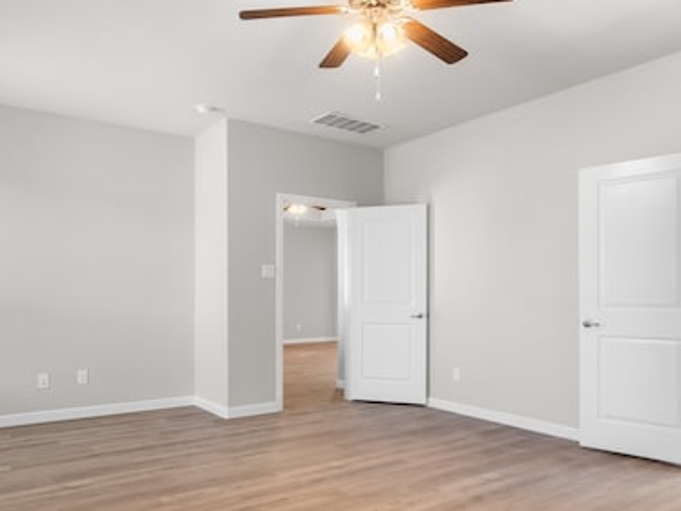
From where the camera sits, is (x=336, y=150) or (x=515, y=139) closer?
(x=515, y=139)

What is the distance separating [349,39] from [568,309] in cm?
272

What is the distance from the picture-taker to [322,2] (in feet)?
10.7

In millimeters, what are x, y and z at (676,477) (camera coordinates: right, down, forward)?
(2107, 1391, 3353)

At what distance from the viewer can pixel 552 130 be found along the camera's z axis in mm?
4600

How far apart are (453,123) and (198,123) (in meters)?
2.43

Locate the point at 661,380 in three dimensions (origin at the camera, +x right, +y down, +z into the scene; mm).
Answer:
(2181, 850, 3674)

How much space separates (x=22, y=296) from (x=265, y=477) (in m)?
2.97

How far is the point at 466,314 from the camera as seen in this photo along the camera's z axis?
5.28 m

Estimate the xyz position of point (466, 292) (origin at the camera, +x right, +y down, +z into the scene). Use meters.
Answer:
(1.21, 0.37, 5.29)

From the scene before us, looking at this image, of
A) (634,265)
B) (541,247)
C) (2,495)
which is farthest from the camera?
(541,247)

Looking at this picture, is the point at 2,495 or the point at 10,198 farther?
the point at 10,198

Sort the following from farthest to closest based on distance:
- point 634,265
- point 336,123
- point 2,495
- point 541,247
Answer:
point 336,123 > point 541,247 > point 634,265 > point 2,495

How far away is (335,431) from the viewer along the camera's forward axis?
4615mm

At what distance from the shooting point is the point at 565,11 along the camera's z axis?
10.7 feet

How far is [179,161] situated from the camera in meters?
5.89

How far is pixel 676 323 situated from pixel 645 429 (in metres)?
0.76

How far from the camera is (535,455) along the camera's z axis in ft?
12.6

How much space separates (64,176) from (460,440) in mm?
4183

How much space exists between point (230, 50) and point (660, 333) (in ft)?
11.3

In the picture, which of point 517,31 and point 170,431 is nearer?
point 517,31

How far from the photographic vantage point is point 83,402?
5230 millimetres

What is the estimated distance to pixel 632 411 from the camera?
379 centimetres
